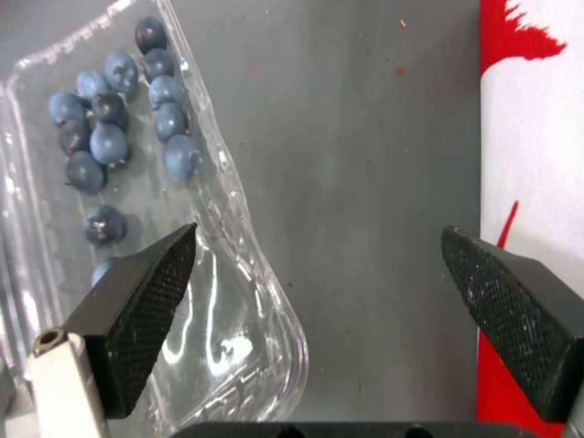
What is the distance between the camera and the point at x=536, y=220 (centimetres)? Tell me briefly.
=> In camera coordinates, the point at x=536, y=220 has a depth of 12.3 centimetres.
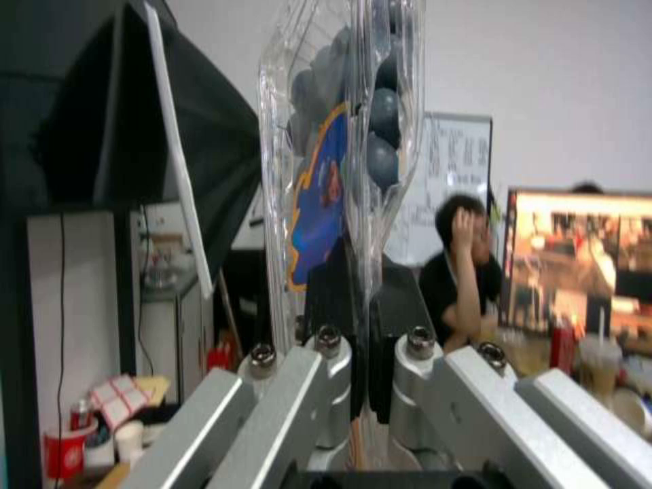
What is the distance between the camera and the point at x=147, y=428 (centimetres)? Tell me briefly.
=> In camera coordinates, the point at x=147, y=428 has a depth of 101.9 centimetres.
